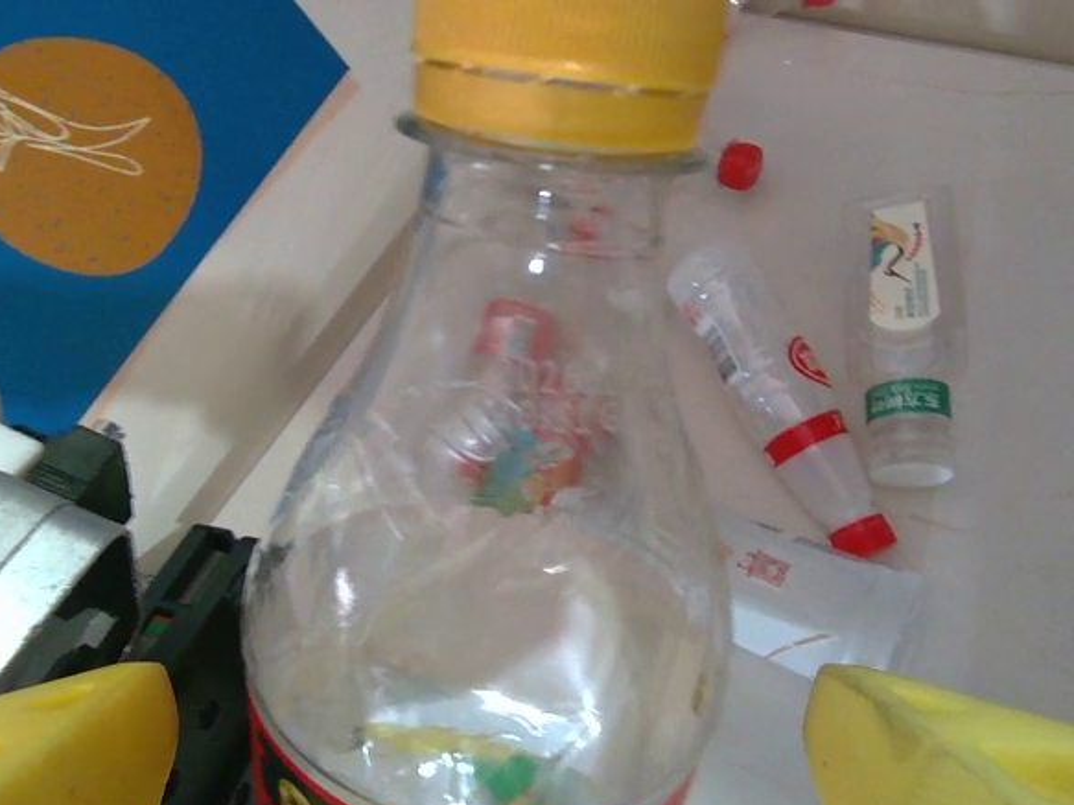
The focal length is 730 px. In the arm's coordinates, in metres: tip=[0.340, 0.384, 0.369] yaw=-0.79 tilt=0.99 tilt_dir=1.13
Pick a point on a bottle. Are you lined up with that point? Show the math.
Bottle: at (772, 376)
Spot straight below the gripper: (795, 759)
Gap right in the image ~ 0.026 m, ignoring height (the point only appears left of the landing spot because of the viewpoint)
Gap up in the image ~ 0.195 m
Image right, in the arm's axes = (cos(yaw), sin(yaw)) = (cos(-0.79), sin(-0.79)) = (0.704, -0.710)
Image up, in the arm's axes = (-sin(yaw), cos(yaw)) = (0.710, 0.704)
Move = gap right * image right + gap up * image up = 0.026 * (0.704, -0.710) + 0.195 * (0.710, 0.704) = (0.157, 0.119) m
Target = tip + move = (0.340, 0.384) + (0.157, 0.119) = (0.497, 0.503) m
Length of the move = sqrt(0.157**2 + 0.119**2) = 0.197 m
Lined up (within 0.02 m)? 0.197 >= 0.02, so no
